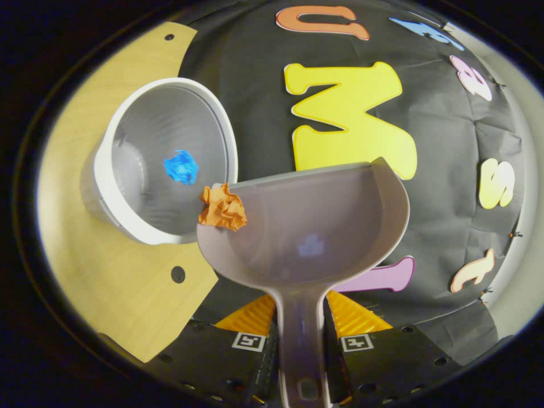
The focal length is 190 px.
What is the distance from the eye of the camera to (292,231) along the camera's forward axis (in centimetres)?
19.8

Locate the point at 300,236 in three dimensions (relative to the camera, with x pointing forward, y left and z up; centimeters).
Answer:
(19.3, -3.0, -4.0)

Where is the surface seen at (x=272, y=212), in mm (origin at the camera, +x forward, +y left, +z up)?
(218, 0, -11)

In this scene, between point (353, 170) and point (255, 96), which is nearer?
point (353, 170)

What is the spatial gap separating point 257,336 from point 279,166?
1.150 feet

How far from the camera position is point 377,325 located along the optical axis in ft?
0.24

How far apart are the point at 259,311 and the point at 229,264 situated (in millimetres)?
71

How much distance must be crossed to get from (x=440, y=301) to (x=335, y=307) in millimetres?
630

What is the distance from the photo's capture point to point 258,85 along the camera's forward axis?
0.32 metres

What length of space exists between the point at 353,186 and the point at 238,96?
1.079 feet

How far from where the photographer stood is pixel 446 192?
0.904 ft

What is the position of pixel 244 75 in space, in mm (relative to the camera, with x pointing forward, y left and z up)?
(309, 80, 323)

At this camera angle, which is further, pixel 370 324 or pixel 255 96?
pixel 255 96

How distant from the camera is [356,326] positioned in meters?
0.08

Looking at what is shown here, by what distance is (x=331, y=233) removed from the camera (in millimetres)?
183

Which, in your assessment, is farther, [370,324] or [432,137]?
[432,137]

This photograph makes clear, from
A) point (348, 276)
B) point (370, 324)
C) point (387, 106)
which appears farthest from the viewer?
point (387, 106)

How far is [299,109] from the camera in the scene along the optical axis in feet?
1.04

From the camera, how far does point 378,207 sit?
179mm

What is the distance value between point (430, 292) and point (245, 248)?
0.58 m

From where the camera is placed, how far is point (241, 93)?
0.33 metres

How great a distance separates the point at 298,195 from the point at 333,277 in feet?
0.37

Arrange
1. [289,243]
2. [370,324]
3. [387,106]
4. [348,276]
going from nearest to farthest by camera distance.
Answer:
[370,324] < [348,276] < [289,243] < [387,106]
